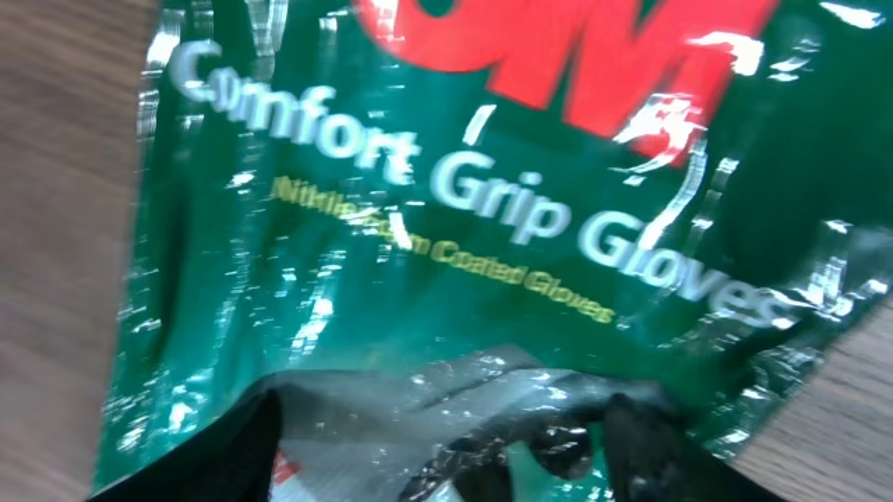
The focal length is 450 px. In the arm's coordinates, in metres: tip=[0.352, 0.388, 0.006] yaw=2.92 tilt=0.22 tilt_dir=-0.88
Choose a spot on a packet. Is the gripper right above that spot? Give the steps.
Packet: pixel (420, 264)
Spot straight below the gripper: (441, 414)
Offset right in the picture ≈ -0.005 m
Offset up in the picture ≈ 0.032 m
Picture right, in the arm's axes = (cos(yaw), sin(yaw)) = (cos(2.92), sin(2.92)) = (-0.976, 0.220)
Picture up, in the arm's axes = (-sin(yaw), cos(yaw)) = (-0.220, -0.976)
Move = offset right * picture right + offset up * picture up = -0.005 * (-0.976, 0.220) + 0.032 * (-0.220, -0.976) = (-0.002, -0.032) m
New position = tip + move = (0.352, 0.388) + (-0.002, -0.032) = (0.350, 0.356) m
Length of the move = sqrt((-0.002)^2 + (-0.032)^2) = 0.032 m
Lined up (within 0.02 m)? 0.032 >= 0.02, so no
